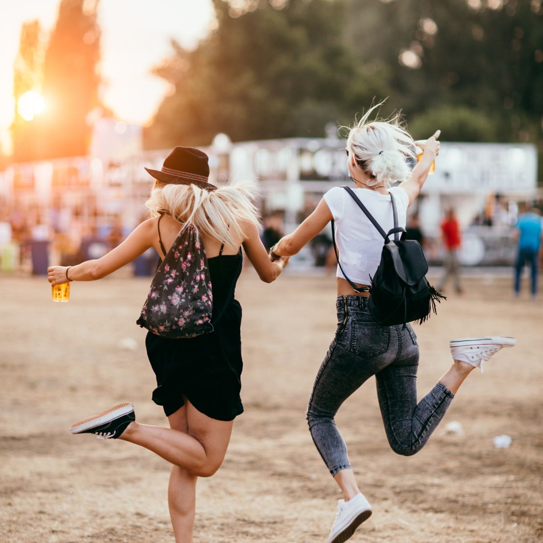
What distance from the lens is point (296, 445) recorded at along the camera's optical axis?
17.4 feet

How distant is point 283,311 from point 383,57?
115ft

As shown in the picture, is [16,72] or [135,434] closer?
[135,434]

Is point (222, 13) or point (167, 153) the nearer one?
point (167, 153)

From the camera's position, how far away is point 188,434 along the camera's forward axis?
3.02 meters

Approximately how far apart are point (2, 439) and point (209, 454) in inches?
111

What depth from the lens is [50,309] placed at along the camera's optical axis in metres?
13.0

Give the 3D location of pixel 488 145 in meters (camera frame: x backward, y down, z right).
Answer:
(-23.09, -3.97, 6.85)

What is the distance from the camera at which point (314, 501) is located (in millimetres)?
4117

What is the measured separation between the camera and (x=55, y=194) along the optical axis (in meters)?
31.1

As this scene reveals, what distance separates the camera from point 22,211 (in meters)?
33.0

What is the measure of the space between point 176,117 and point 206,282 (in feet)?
133

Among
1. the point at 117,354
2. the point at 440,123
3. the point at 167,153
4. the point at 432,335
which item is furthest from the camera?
the point at 440,123

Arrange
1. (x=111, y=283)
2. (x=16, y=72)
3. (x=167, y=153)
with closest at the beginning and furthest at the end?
(x=111, y=283) < (x=167, y=153) < (x=16, y=72)

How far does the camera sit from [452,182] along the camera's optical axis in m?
23.2

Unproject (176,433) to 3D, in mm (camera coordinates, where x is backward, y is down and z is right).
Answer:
(-2947, 655, -383)

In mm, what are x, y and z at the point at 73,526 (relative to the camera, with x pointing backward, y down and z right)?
(-3613, 1259, -977)

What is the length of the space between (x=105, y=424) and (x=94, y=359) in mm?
5847

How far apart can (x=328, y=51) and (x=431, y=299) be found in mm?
40353

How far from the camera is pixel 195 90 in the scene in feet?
134

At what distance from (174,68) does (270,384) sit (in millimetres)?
44011

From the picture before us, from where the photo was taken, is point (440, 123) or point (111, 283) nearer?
point (111, 283)

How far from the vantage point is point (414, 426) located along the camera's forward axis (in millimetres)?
3170
